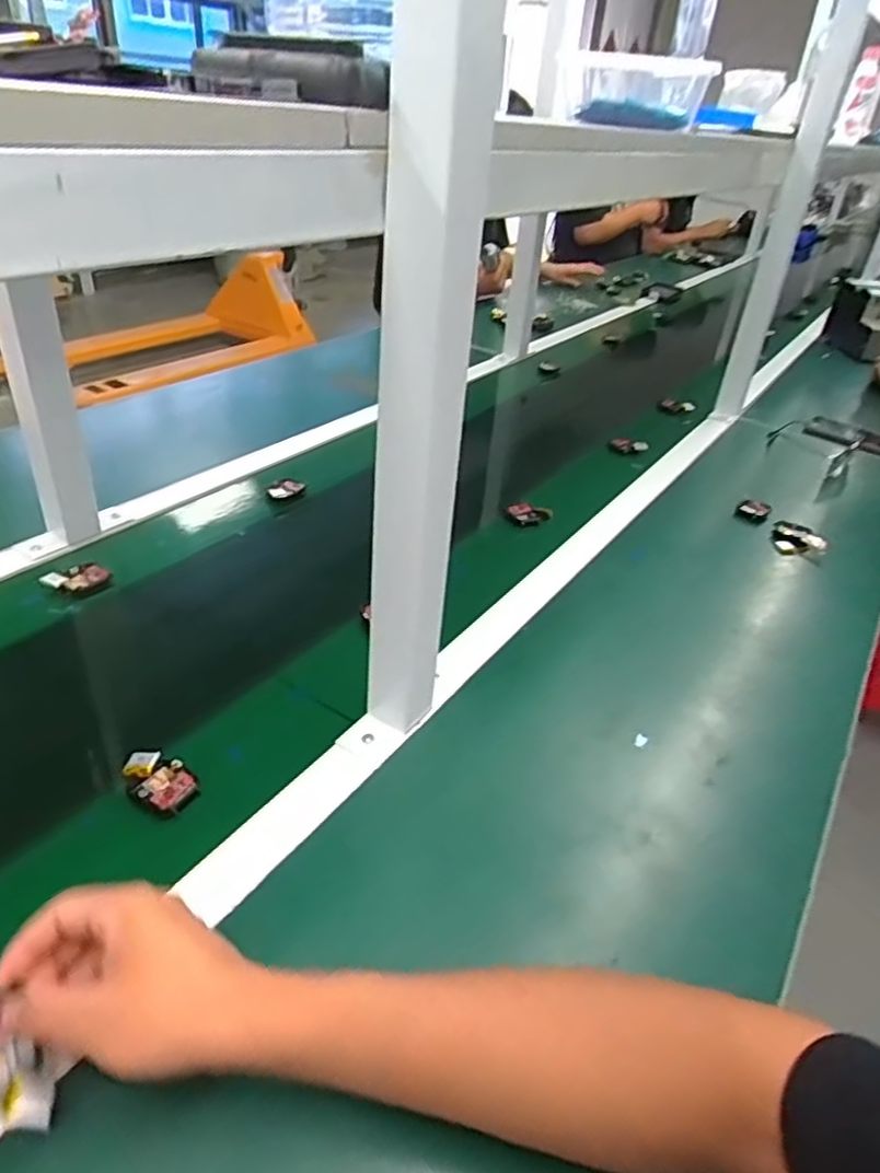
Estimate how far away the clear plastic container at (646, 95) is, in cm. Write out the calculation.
Edge pixels: (573, 82), (707, 91)
Physical size ~ 14.7 cm
Size in the image = sqrt((707 - 573)**2 + (91 - 82)**2) = 134 px
Focal length ~ 720 px
Depth = focal length * physical size / size in the image = 720 * 14.7 / 134 = 79.0 cm
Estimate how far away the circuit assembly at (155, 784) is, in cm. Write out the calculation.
Edge pixels: (125, 784), (199, 784)
Physical size ~ 5.3 cm
Size in the image = 199 - 125 = 74 px
Depth = focal length * physical size / size in the image = 720 * 5.3 / 74 = 51.6 cm
